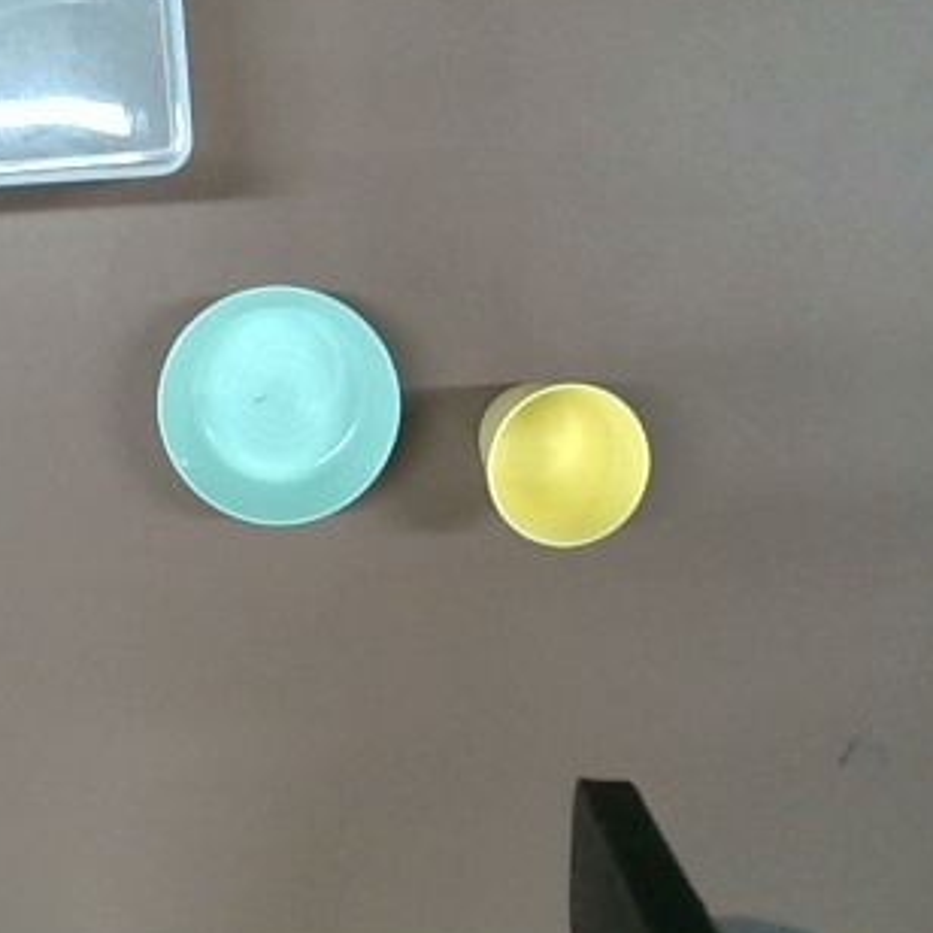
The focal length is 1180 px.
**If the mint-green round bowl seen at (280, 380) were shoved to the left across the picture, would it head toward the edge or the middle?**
The edge.

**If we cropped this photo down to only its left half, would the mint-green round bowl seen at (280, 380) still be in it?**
Yes.

